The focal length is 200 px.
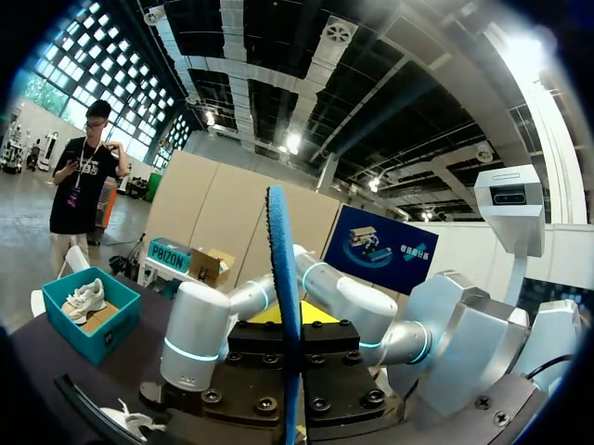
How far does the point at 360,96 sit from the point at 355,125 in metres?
1.31

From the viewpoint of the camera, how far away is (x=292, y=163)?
8.59m

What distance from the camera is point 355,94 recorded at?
4540mm

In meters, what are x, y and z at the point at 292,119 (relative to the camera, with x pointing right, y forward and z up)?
(-0.084, 6.039, 3.727)

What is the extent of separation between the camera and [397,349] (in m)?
0.33

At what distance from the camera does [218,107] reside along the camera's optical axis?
705.6cm

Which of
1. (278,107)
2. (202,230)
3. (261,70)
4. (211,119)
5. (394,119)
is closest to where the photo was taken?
(202,230)

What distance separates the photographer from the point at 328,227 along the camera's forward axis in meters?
2.16

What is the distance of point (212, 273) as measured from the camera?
57.81 inches

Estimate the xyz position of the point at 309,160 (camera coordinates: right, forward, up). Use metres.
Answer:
(0.636, 8.400, 2.962)

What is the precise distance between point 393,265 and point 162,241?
84.93 inches

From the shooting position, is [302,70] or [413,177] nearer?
[302,70]

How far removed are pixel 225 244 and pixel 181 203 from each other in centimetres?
79.4

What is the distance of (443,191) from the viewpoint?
6244mm

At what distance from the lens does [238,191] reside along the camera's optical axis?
2229mm

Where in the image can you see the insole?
(283, 297)

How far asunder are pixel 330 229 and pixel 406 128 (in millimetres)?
5102

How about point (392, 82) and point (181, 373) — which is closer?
point (181, 373)
